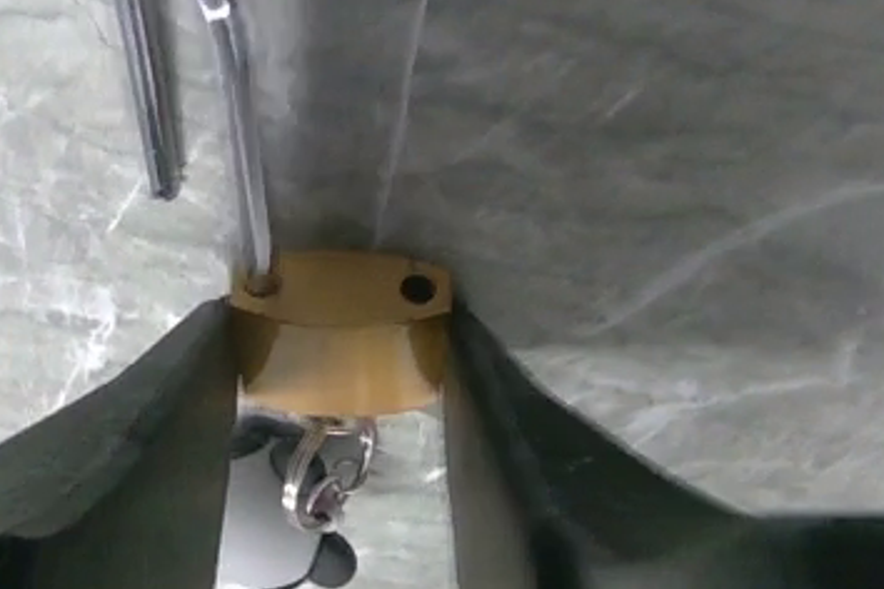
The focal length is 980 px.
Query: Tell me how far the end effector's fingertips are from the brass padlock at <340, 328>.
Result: About 0.8 in.
